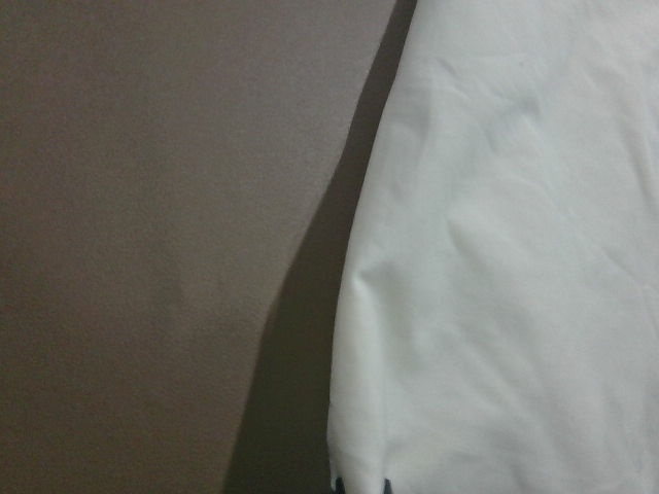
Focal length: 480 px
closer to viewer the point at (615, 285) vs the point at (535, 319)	The point at (535, 319).
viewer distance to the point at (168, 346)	5.5 inches.
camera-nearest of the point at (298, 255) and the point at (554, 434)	The point at (298, 255).
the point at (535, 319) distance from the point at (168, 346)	5.8 inches.
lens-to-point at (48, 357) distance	4.9 inches.
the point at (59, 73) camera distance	5.2 inches.
